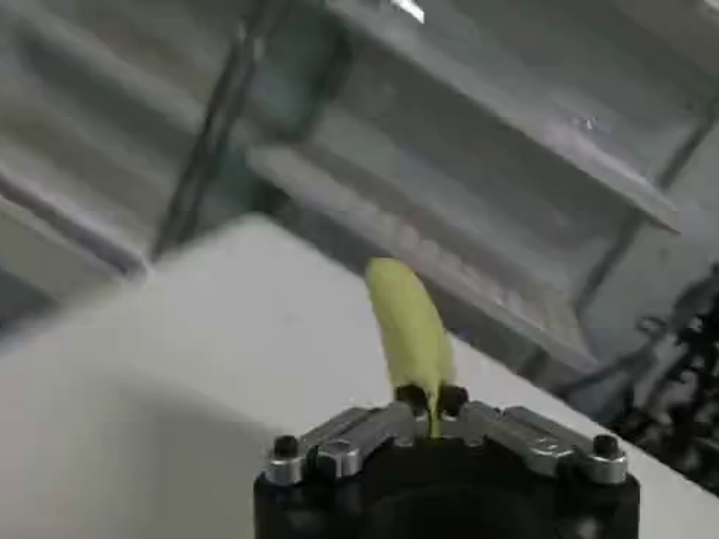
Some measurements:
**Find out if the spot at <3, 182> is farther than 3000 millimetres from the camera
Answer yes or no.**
no

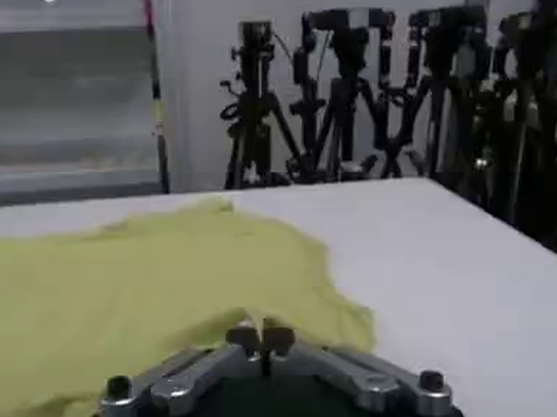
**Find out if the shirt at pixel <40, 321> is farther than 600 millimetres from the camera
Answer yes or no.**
no

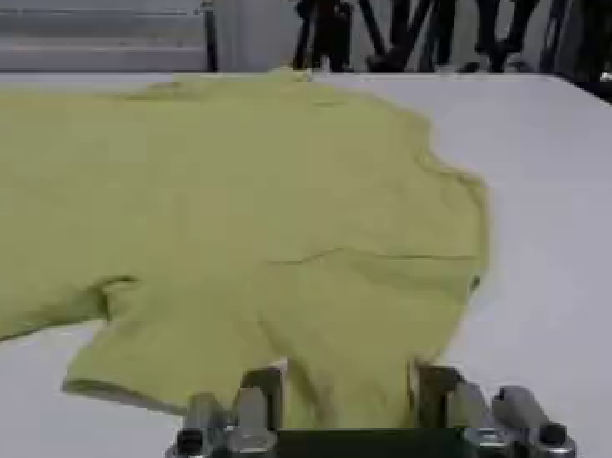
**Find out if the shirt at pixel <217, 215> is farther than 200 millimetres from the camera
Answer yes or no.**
yes

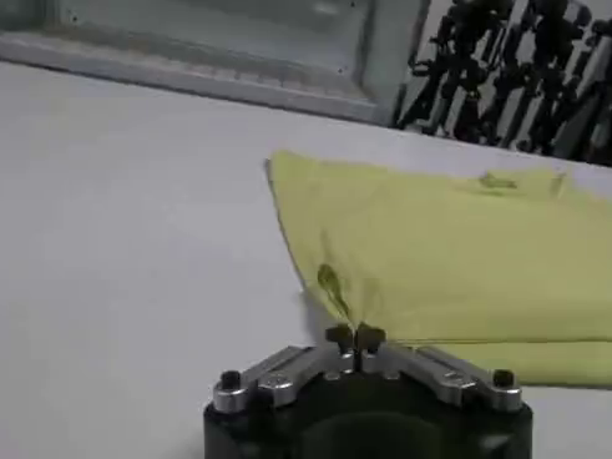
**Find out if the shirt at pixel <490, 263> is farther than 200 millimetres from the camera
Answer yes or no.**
yes

